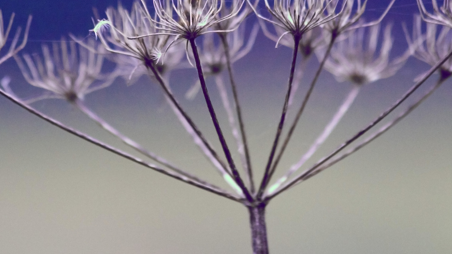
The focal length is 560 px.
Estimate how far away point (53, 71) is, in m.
0.10
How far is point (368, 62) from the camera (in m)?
0.11
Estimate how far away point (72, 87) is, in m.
0.10
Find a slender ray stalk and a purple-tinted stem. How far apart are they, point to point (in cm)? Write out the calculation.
Slender ray stalk: at (113, 150), depth ≈ 8.0 cm
Purple-tinted stem: at (282, 121), depth ≈ 7.8 cm
Gap across the image ≈ 2.4 cm
Depth gap = 8.0 − 7.8 = 0.2 cm
Straight-line distance = √(gap across the image² + depth gap²) = √(2.4² + 0.2²) = 2.4 cm
